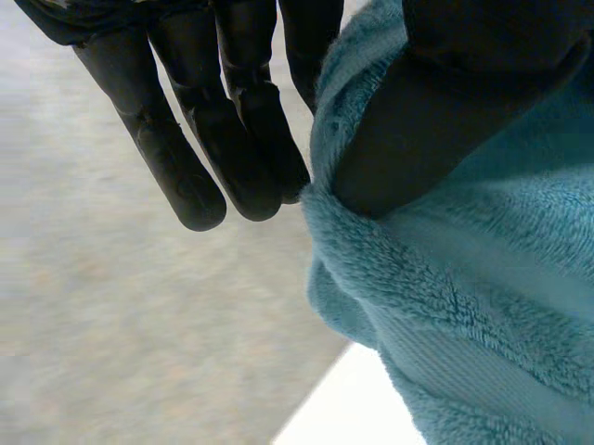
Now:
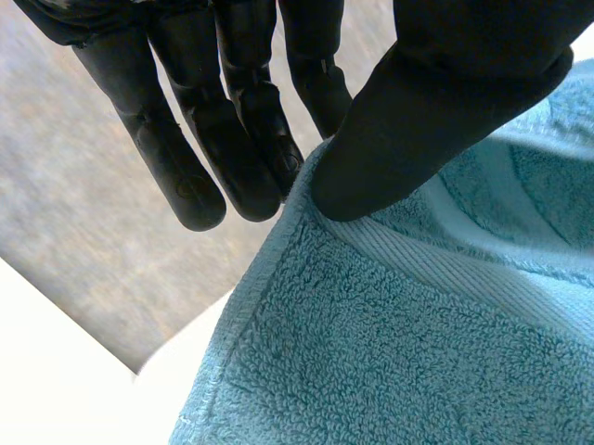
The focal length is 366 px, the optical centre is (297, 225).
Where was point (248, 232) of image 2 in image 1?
[243, 415]
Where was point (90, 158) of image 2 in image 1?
[67, 371]
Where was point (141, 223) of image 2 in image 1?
[125, 431]
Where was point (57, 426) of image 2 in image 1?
out of view
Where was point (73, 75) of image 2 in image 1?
[50, 291]
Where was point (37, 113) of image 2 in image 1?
[13, 336]
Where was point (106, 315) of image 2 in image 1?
out of view
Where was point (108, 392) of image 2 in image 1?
out of view
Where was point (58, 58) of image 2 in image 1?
[35, 279]
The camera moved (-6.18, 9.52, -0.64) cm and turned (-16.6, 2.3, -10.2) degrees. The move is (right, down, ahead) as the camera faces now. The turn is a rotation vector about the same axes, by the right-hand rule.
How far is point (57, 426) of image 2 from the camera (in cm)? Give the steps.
In image 1: out of view, so can't triangulate
Depth ≈ 42.4 cm
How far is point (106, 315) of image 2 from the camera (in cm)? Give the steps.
In image 1: out of view, so can't triangulate
Depth ≈ 61.4 cm
